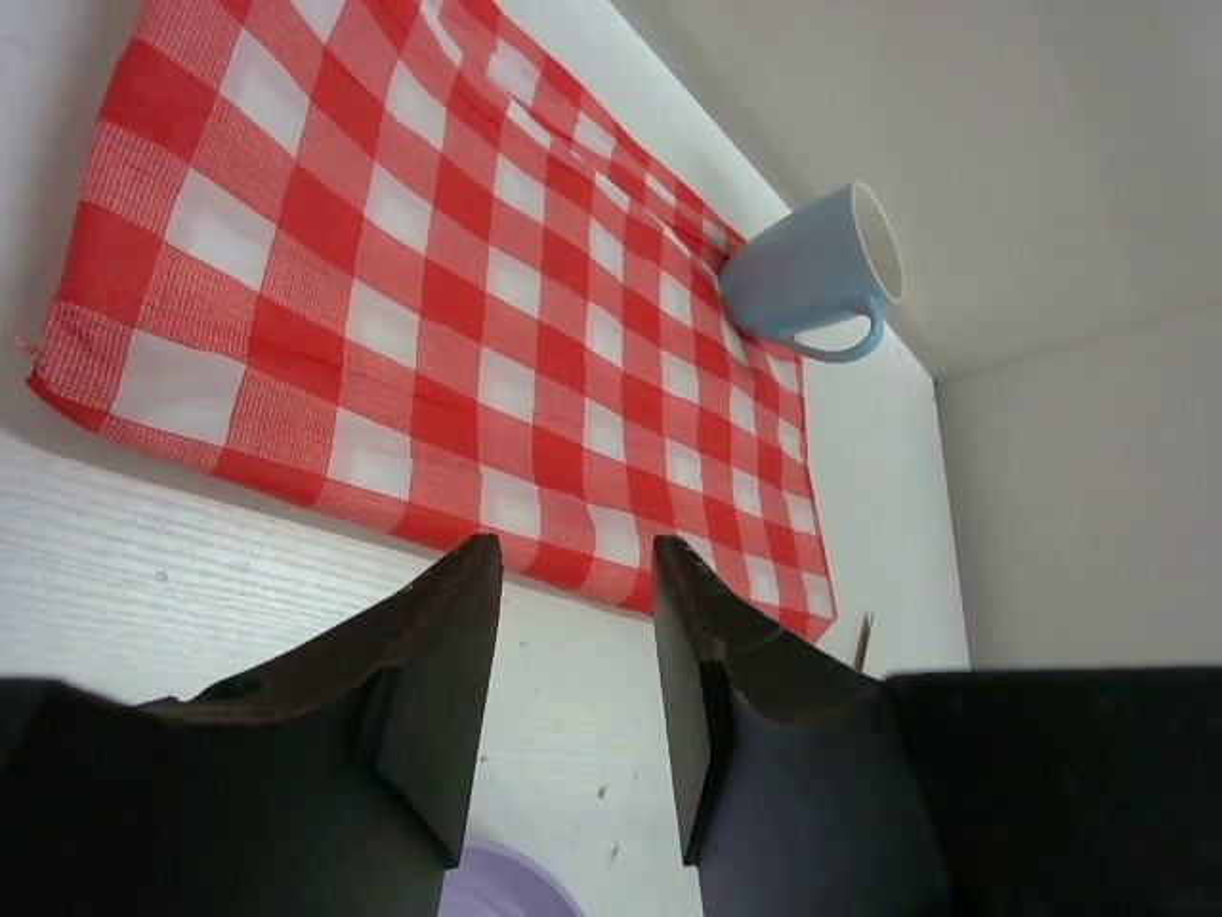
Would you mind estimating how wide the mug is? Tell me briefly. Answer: The mug: about 11.8 cm.
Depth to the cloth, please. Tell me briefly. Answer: Somewhere near 30.2 cm.
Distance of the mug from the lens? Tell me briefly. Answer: About 46.6 cm from the camera.
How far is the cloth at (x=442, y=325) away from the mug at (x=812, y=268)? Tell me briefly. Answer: Best guess: 26.3 cm.
